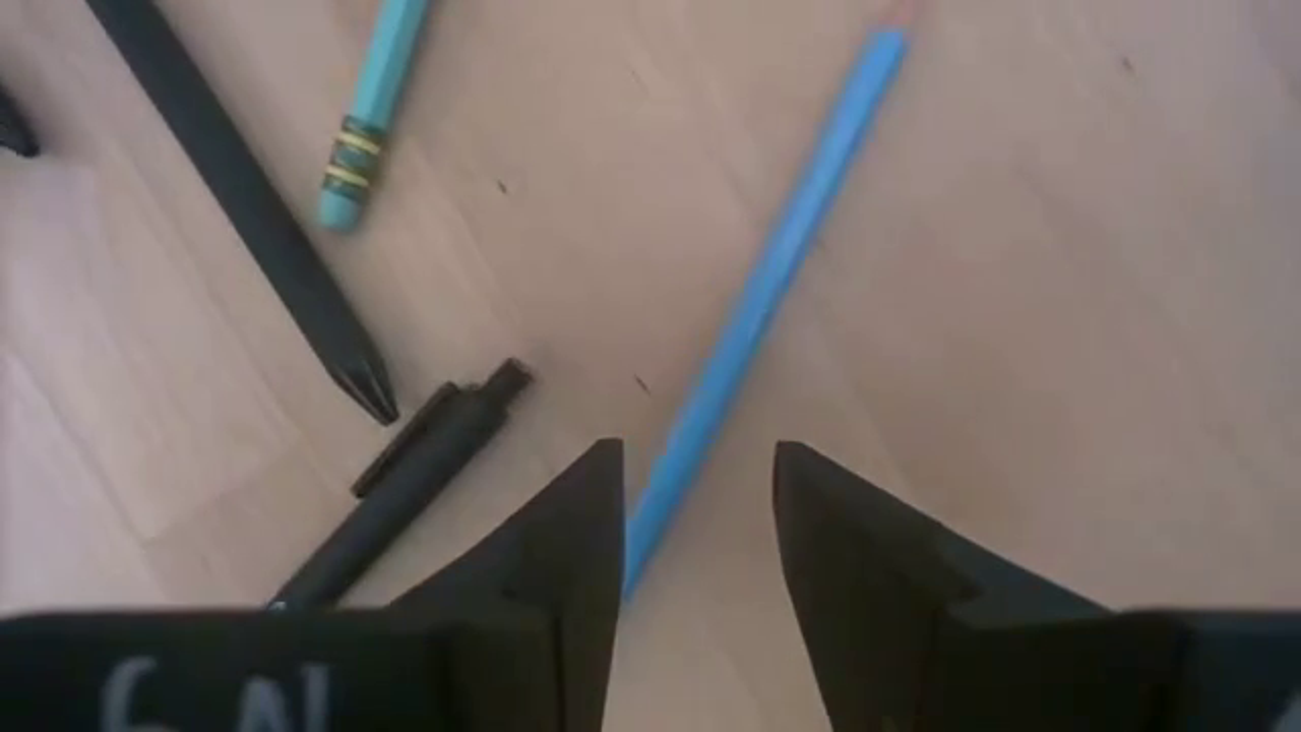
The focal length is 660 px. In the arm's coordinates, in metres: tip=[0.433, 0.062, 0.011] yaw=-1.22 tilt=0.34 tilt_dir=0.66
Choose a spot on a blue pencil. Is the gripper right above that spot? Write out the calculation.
Blue pencil: pixel (883, 53)
Going straight down, the gripper lands at: (716, 455)
Gap right in the picture ≈ 0.029 m
Gap up in the picture ≈ 0.074 m
Picture right, in the arm's axes = (cos(yaw), sin(yaw)) = (cos(-1.22), sin(-1.22)) = (0.344, -0.939)
Picture up, in the arm's axes = (-sin(yaw), cos(yaw)) = (0.939, 0.344)
Move = gap right · picture right + gap up · picture up = 0.029 · (0.344, -0.939) + 0.074 · (0.939, 0.344) = (0.079, -0.002) m
New position = tip + move = (0.433, 0.062) + (0.079, -0.002) = (0.512, 0.060) m
Length of the move = √(0.079² + (-0.002)²) = 0.079 m
Lined up (within 0.02 m)? 0.079 ≥ 0.02, so no
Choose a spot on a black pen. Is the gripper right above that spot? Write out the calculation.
Black pen: pixel (165, 70)
Going straight down, the gripper lands at: (716, 455)
Gap right in the picture ≈ -0.107 m
Gap up in the picture ≈ 0.074 m
Picture right, in the arm's axes = (cos(yaw), sin(yaw)) = (cos(-1.22), sin(-1.22)) = (0.344, -0.939)
Picture up, in the arm's axes = (-sin(yaw), cos(yaw)) = (0.939, 0.344)
Move = gap right · picture right + gap up · picture up = -0.107 · (0.344, -0.939) + 0.074 · (0.939, 0.344) = (0.033, 0.126) m
New position = tip + move = (0.433, 0.062) + (0.033, 0.126) = (0.466, 0.188) m
Length of the move = √(0.033² + 0.126²) = 0.130 m
Lined up (within 0.02 m)? 0.130 ≥ 0.02, so no
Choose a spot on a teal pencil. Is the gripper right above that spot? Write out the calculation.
Teal pencil: pixel (358, 143)
Going straight down, the gripper lands at: (716, 455)
Gap right in the picture ≈ -0.067 m
Gap up in the picture ≈ 0.059 m
Picture right, in the arm's axes = (cos(yaw), sin(yaw)) = (cos(-1.22), sin(-1.22)) = (0.344, -0.939)
Picture up, in the arm's axes = (-sin(yaw), cos(yaw)) = (0.939, 0.344)
Move = gap right · picture right + gap up · picture up = -0.067 · (0.344, -0.939) + 0.059 · (0.939, 0.344) = (0.032, 0.083) m
New position = tip + move = (0.433, 0.062) + (0.032, 0.083) = (0.465, 0.145) m
Length of the move = √(0.032² + 0.083²) = 0.089 m
Lined up (within 0.02 m)? 0.089 ≥ 0.02, so no
